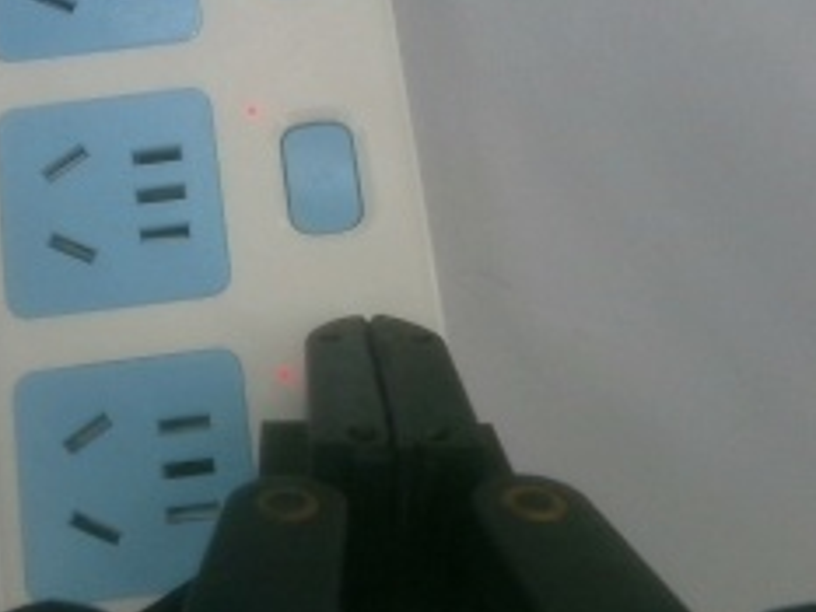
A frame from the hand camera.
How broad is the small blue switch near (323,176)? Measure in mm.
About 11 mm.

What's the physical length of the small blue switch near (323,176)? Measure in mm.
I make the small blue switch near (323,176) about 18 mm.

